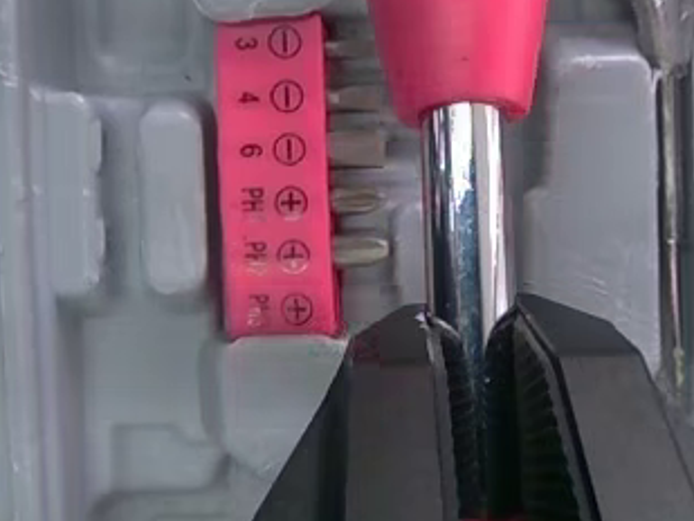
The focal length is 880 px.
At what distance from the camera does the spot at pixel [683, 268] appear?
1. 10.2 in 2. 5.0 in
=> 2. 5.0 in
At what distance from the camera does the spot at pixel [68, 320] appear?
1. 5.3 in 2. 10.8 in
=> 1. 5.3 in
At what distance from the camera does the spot at pixel [19, 187] appear?
1. 28.2 in 2. 5.2 in 3. 9.2 in 4. 16.1 in
=> 2. 5.2 in
At what distance from the camera does the spot at pixel [470, 149] appear?
1. 3.8 in 2. 1.8 in
=> 1. 3.8 in
At what distance from the camera does the spot at pixel [589, 452] appear?
1. 2.6 in 2. 10.5 in 3. 5.3 in
=> 1. 2.6 in
At what distance from the camera does the spot at pixel [506, 337] appear?
1. 3.6 in 2. 1.0 in 3. 1.9 in
=> 1. 3.6 in
Let me know the depth of the spot at pixel [349, 311].
1. 1.1 in 2. 5.2 in 3. 2.4 in
=> 2. 5.2 in
